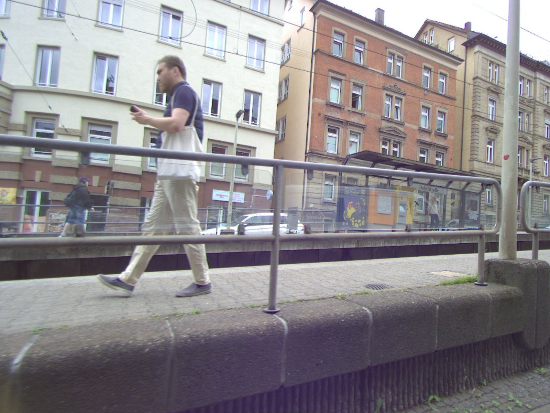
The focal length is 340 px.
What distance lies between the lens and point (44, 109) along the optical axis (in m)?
18.2

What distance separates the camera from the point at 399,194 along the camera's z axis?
47.4ft

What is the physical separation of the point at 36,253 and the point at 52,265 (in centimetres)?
79

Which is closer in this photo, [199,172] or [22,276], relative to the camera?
[199,172]

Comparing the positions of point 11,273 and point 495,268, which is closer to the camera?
point 495,268

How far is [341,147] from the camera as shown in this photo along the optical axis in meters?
24.6

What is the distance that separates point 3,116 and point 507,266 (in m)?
22.6

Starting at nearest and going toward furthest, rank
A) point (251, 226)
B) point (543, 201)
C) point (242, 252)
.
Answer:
point (242, 252) < point (251, 226) < point (543, 201)

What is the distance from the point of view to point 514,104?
10.0ft

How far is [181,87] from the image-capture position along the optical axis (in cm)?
243

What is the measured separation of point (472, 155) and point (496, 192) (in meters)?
32.3

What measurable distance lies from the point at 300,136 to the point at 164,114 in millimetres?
23072

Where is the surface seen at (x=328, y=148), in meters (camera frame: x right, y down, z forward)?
(3.91, -4.08, 24.43)

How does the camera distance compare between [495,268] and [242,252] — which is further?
[242,252]

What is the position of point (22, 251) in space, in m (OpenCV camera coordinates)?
(-5.76, 0.98, 8.08)

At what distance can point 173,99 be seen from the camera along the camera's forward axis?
2.44 metres

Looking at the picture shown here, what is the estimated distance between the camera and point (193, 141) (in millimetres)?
2481

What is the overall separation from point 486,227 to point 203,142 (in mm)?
2518

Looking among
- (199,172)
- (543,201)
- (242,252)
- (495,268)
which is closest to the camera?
(199,172)

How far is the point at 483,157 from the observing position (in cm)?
3116

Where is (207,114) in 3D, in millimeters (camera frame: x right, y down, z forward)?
(-503, -662, 2588)

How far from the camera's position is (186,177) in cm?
247

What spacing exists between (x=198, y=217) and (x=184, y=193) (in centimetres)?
22
